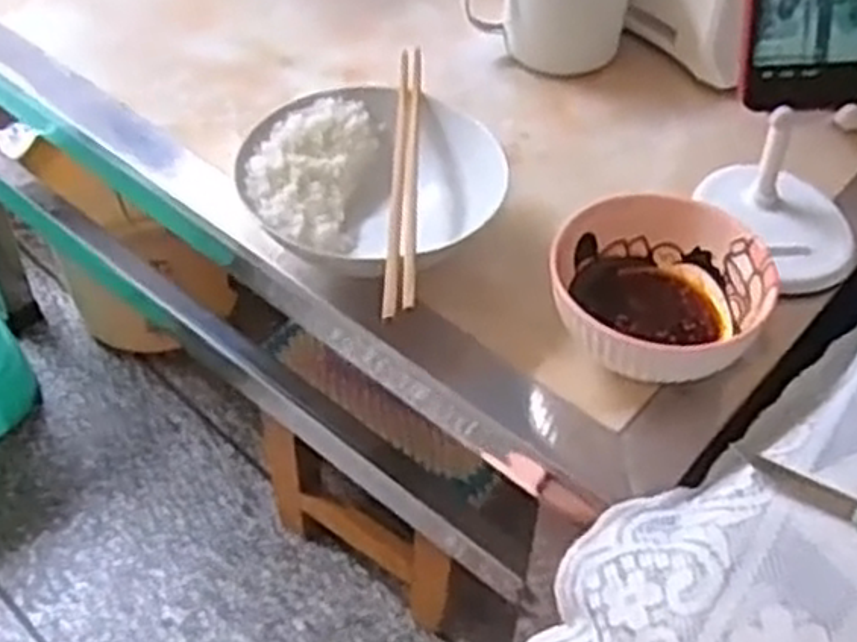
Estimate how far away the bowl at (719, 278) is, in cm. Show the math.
Edge pixels: (551, 287), (779, 287)
Real size ≈ 12.4 cm
Size in the image = 779 - 551 = 228 px
Focal length ≈ 1060 px
Depth = focal length · real size / size in the image = 1060 · 12.4 / 228 = 57.6 cm
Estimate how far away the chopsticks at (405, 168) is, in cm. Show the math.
Edge pixels: (407, 48), (398, 312)
Real size ≈ 15.0 cm
Size in the image = √((407 - 398)² + (312 - 48)²) = 264 px
Depth = focal length · real size / size in the image = 1060 · 15.0 / 264 = 60.2 cm
